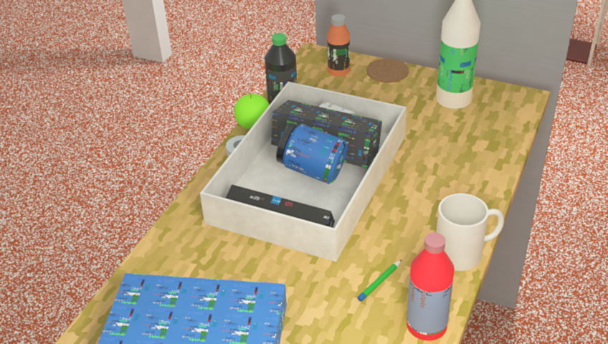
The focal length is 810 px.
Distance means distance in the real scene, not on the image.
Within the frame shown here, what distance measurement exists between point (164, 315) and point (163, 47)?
2.338 m

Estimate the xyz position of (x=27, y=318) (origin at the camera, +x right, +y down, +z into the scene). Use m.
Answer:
(-0.821, 0.436, 2.396)

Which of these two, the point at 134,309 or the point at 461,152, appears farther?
the point at 461,152

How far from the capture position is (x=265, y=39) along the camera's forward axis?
11.741ft

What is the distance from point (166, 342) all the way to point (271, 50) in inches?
27.93

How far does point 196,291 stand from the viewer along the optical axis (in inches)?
50.69

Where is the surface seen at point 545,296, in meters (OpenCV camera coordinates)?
(0.716, 0.369, 2.392)

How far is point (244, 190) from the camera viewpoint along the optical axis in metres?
1.466

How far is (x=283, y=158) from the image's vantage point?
1.485m

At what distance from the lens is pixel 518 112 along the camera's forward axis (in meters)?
1.710

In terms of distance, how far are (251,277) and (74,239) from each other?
1435mm

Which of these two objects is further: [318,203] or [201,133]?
[201,133]

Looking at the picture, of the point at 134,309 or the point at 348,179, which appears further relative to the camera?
the point at 348,179

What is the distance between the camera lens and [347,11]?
1.969 metres

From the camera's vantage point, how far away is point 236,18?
12.239 feet

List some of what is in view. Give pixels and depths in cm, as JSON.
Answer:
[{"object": "jar", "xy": [311, 152], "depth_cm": 145.8}, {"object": "bottle", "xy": [338, 46], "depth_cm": 179.2}]

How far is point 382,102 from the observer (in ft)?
5.336

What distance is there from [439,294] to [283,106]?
0.578 metres
